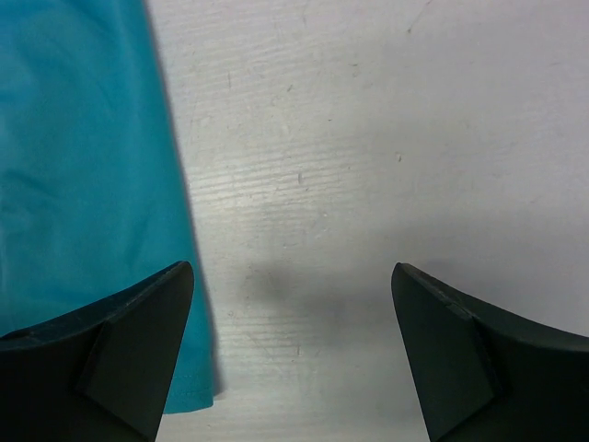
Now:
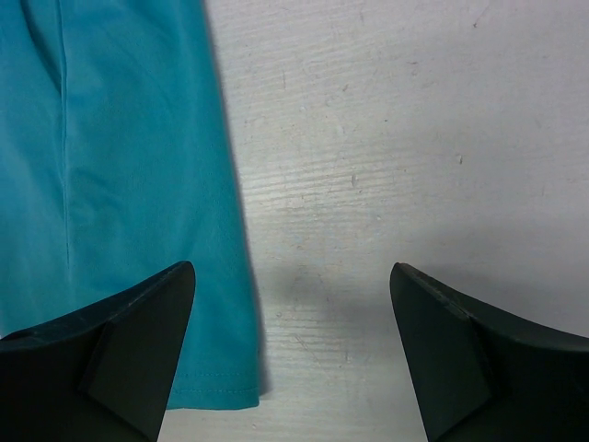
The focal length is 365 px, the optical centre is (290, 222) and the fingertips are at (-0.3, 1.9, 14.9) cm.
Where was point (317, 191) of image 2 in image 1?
[265, 190]
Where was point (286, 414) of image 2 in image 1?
[241, 412]
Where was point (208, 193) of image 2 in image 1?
[154, 194]
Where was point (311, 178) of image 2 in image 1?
[259, 177]
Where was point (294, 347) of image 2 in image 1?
[246, 345]
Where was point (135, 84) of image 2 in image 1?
[71, 80]
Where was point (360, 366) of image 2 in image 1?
[311, 359]
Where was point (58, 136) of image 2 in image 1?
out of view
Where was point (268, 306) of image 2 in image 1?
[220, 305]
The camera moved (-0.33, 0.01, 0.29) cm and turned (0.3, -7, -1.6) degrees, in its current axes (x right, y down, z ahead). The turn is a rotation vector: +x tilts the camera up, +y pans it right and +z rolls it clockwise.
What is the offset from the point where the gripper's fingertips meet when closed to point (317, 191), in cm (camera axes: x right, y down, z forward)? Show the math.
Match in image 1: (265, 190)
Lens distortion: small
With the camera's turn undone = (265, 190) rotated by (-0.3, 7, 1.6) degrees = (311, 192)
Disparity in x = 311 - 317 = -6 px, too small to triangulate
Estimated depth: about 19.9 cm
Right of the camera = (x - centre x) * depth / focal length = (317 - 290) * 19.9 / 365 = 1.5 cm
Down from the camera = (y - centre y) * depth / focal length = (191 - 222) * 19.9 / 365 = -1.7 cm
From the fingertips = (right, down, depth) - fingertips = (1.5, -1.7, 19.9) - (-0.3, 1.9, 14.9) = (1.8, -3.6, 5.0) cm
If I closed now, would that point be between the fingertips? no
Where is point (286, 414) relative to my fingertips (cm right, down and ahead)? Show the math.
Match in image 1: (241, 412)
Lens distortion: small
With the camera's turn undone = (241, 412) rotated by (-0.3, 7, 1.6) degrees = (281, 412)
Disparity in x = 281 - 286 = -5 px, too small to triangulate
Estimated depth: about 20.4 cm
Right of the camera = (x - centre x) * depth / focal length = (286 - 290) * 20.4 / 365 = -0.2 cm
Down from the camera = (y - centre y) * depth / focal length = (414 - 222) * 20.4 / 365 = 10.7 cm
From the fingertips = (right, down, depth) - fingertips = (-0.2, 10.7, 20.4) - (-0.3, 1.9, 14.9) = (0.1, 8.8, 5.5) cm
If I closed now, would that point be between the fingertips? no
